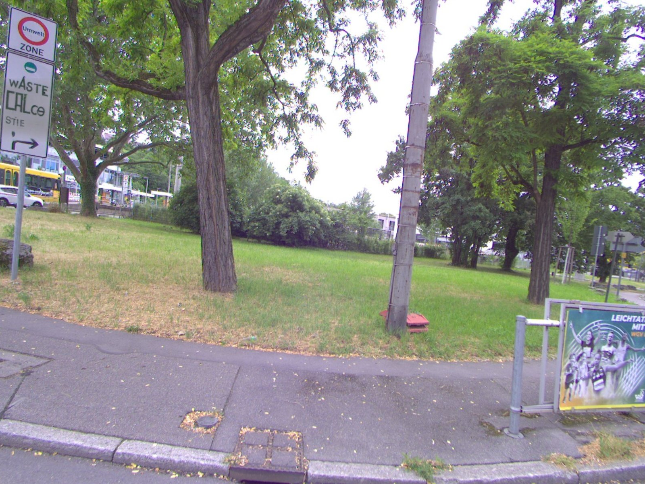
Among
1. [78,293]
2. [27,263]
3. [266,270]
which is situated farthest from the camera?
[266,270]

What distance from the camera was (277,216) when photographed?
78.4 feet

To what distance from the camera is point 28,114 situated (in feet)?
19.9

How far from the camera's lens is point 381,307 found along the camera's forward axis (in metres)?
7.58

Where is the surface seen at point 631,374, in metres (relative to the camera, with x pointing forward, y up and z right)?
(3.70, -1.19, 2.90)

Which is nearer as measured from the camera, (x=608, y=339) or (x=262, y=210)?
(x=608, y=339)

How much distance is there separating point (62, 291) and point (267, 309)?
3118 mm

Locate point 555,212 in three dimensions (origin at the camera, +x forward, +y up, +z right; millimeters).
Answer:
(10959, 773, 6390)

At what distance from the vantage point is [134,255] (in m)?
10.4

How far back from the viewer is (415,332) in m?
5.75

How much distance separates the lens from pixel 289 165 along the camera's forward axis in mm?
11480

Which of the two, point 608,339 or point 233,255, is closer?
point 608,339

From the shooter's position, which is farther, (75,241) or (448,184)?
(448,184)

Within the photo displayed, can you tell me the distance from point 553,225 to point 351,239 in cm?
1839

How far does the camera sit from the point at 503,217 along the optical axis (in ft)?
87.5

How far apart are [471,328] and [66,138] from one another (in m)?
24.4

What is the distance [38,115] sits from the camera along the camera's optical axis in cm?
616

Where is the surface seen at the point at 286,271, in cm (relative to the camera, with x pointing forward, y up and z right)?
(1156, -83, -106)

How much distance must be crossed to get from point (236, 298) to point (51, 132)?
3778mm

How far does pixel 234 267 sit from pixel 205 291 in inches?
25.5

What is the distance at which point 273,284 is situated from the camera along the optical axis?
8695 mm

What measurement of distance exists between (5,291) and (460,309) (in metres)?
7.79

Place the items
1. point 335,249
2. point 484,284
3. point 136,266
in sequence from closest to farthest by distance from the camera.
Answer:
point 136,266 < point 484,284 < point 335,249
